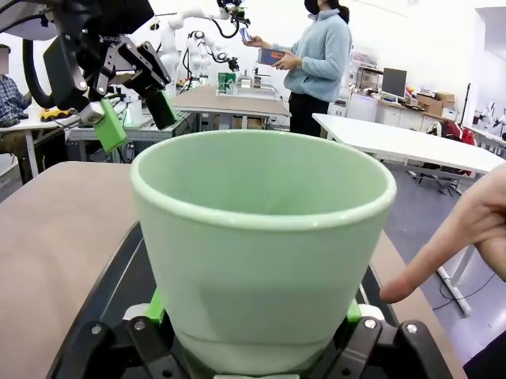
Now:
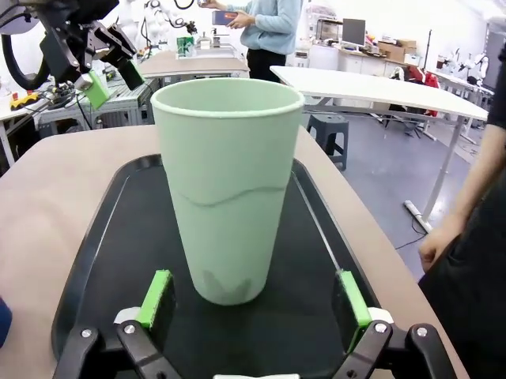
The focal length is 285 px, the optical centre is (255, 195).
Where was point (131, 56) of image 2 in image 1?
[163, 86]
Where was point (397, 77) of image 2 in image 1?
[434, 132]
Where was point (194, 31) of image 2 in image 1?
[236, 68]
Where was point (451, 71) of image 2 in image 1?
[485, 126]
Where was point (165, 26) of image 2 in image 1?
[207, 59]
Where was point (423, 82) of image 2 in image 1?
[460, 138]
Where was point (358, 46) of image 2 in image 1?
[397, 98]
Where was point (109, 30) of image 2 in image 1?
[139, 49]
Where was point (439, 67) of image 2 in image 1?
[474, 122]
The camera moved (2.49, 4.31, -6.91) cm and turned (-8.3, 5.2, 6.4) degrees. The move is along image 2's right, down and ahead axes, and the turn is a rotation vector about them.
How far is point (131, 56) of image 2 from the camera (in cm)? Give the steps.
Same point in image 1: (163, 86)
Lens distortion: too large to triangulate
Estimated depth ≈ 32.0 cm
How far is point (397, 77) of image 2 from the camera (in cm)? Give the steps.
Same point in image 1: (434, 132)
Lens distortion: too large to triangulate
Estimated depth ≈ 289.1 cm
